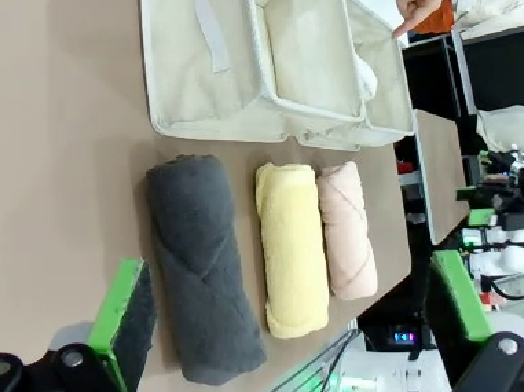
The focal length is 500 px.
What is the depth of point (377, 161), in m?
1.091
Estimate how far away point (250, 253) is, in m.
0.593
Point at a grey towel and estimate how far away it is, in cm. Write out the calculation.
Location: (202, 266)
Edges: (160, 279), (240, 262)
Apparent size = sqrt((240 - 160)^2 + (279 - 262)^2) = 82 px
True size: about 7.5 cm
Distance from the camera = focal length * true size / apparent size = 500 * 7.5 / 82 = 45.7 cm
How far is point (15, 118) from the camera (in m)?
0.344
